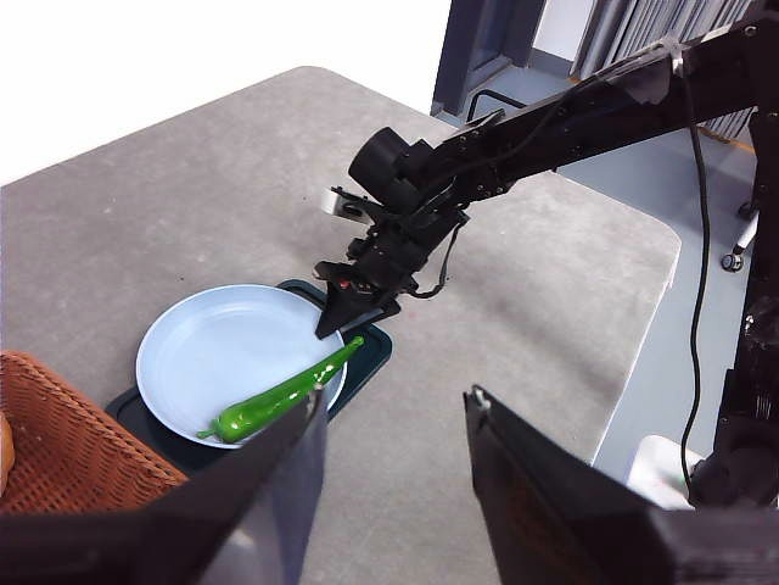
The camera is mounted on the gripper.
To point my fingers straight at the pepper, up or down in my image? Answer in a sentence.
For the jaws to point directly at the pepper, the camera frame direction is down.
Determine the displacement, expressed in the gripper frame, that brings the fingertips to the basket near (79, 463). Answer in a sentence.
The fingertips will meet the basket near (79, 463) after a gripper-frame move of 265 millimeters to the left, 222 millimeters down and 268 millimeters forward.
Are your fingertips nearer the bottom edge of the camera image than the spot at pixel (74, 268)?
Yes.
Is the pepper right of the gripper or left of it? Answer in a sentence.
To reach the pepper, the hand has to go left.
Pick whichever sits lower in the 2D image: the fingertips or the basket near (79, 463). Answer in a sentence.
The basket near (79, 463) is lower in the 2D image.
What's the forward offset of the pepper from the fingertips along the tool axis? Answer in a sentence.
Moving straight along its axis, the tool tip reaches the level of the pepper after 329 millimeters.
